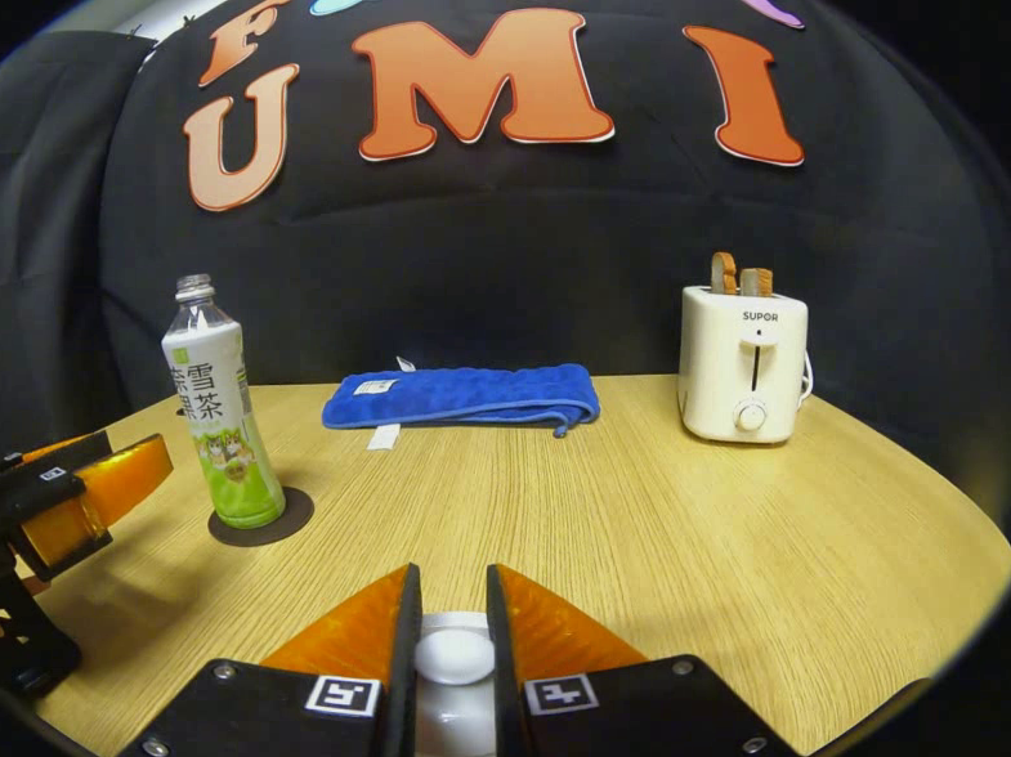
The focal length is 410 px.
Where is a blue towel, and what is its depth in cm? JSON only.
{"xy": [435, 395], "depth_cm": 55.8}
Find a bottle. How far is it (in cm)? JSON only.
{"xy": [206, 337], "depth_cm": 24.0}
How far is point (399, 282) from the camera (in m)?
0.652
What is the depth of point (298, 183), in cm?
59.5
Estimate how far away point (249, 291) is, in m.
0.712
